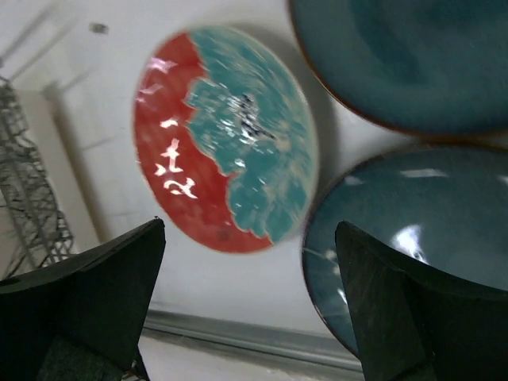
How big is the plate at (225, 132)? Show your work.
True span ≈ 20.7 cm
Opposite edges: (174, 37), (276, 241)
Span in pixels = √((276 - 174)² + (241 - 37)²) = 228 px
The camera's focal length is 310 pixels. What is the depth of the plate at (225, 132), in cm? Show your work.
Depth = focal length · true span / span in pixels = 310 · 20.7 / 228 = 28.1 cm
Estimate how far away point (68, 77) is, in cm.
42.1
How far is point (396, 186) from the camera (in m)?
0.23
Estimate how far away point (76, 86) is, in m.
0.42
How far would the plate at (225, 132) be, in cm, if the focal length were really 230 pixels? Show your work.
Depth = focal length · true span / span in pixels = 230 · 20.7 / 228 = 20.9 cm
